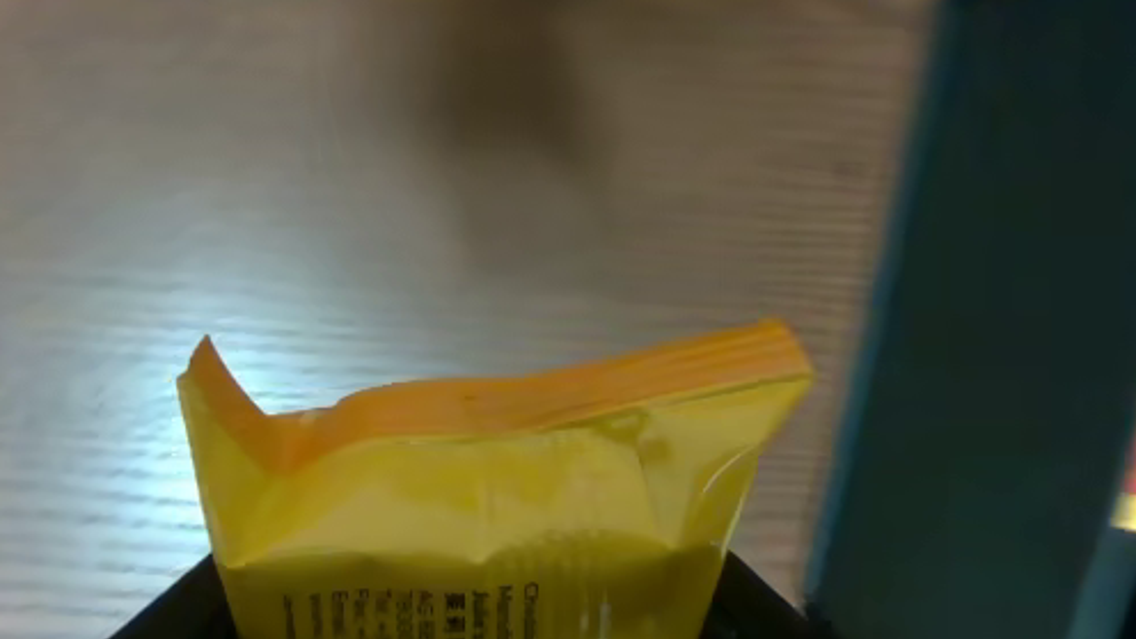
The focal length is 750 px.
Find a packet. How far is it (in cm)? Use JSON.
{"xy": [472, 525], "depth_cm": 6.5}
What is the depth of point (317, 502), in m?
0.065
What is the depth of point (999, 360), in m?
0.160
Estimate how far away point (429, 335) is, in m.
0.195
